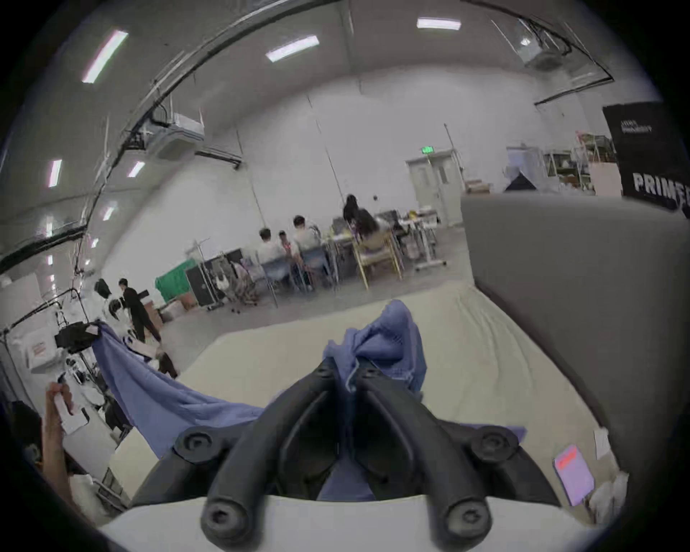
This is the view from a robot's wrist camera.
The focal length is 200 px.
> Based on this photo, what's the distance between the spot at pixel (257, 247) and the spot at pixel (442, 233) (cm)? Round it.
About 566 centimetres
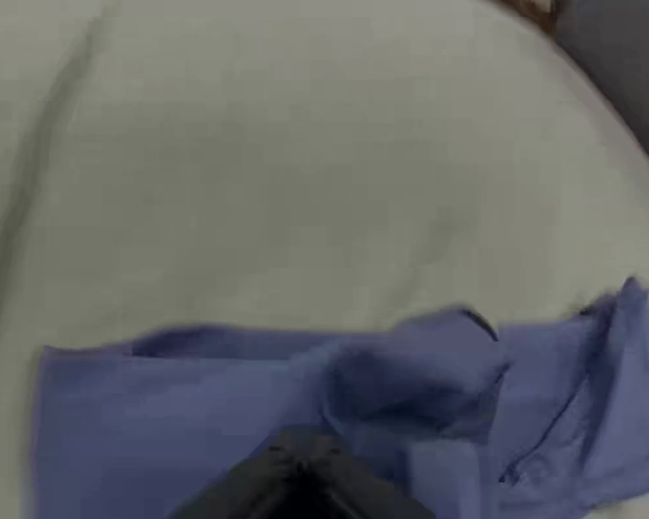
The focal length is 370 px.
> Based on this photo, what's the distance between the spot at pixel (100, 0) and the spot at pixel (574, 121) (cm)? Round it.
About 68 centimetres
